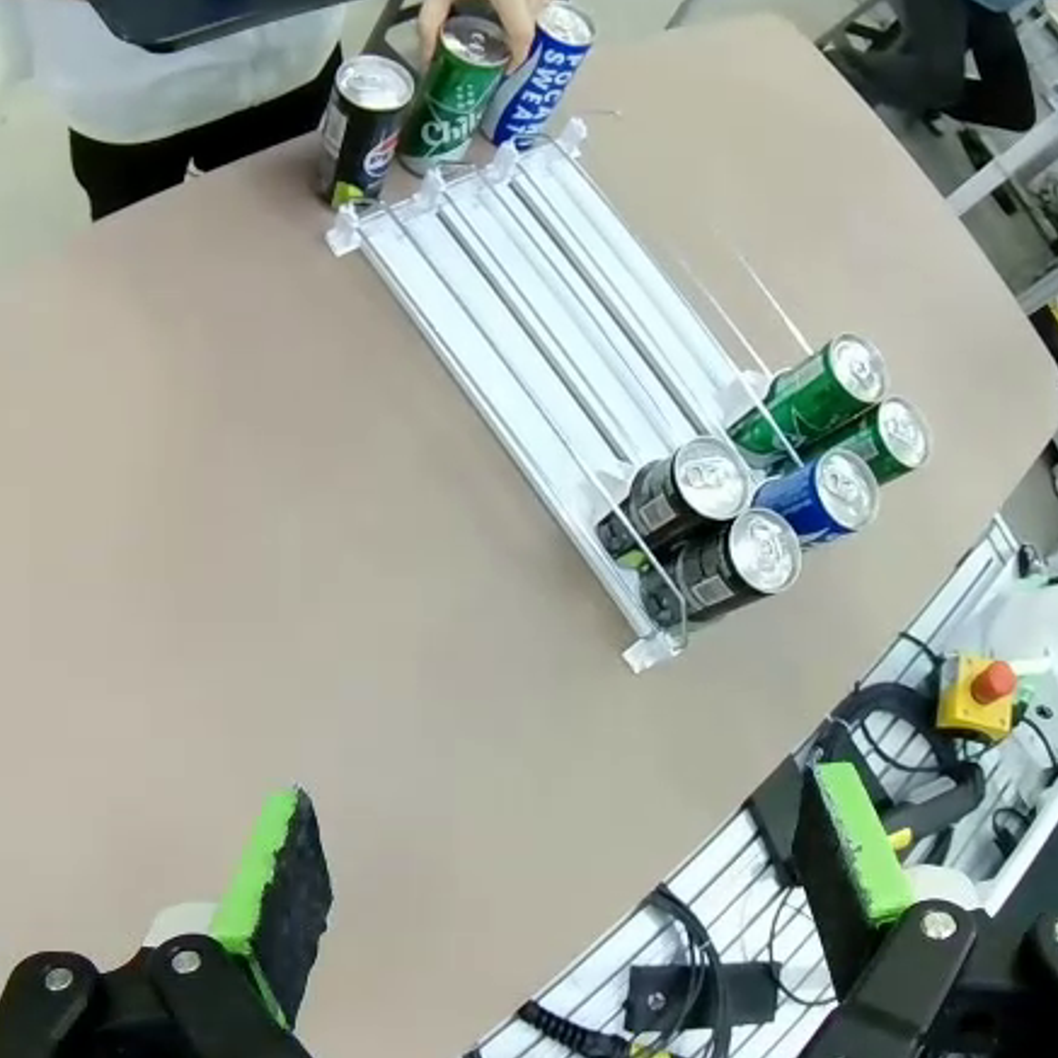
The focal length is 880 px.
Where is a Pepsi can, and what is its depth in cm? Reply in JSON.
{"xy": [829, 497], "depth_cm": 50.6}
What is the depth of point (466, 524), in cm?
57.9
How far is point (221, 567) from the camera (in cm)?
52.0
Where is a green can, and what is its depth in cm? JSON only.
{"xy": [814, 398], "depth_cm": 56.0}
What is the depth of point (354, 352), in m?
0.584
